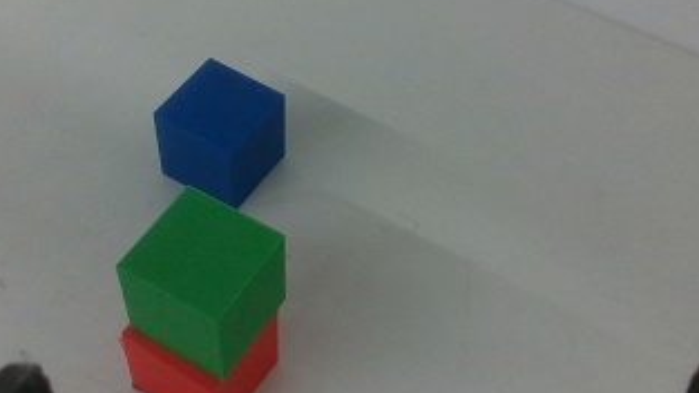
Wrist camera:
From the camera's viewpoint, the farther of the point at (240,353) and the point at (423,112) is the point at (423,112).
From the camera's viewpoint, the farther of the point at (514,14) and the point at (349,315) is the point at (514,14).
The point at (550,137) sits 60.2 centimetres from the camera.
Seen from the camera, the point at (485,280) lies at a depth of 53.3 centimetres.
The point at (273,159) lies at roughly 55.9 centimetres from the camera.
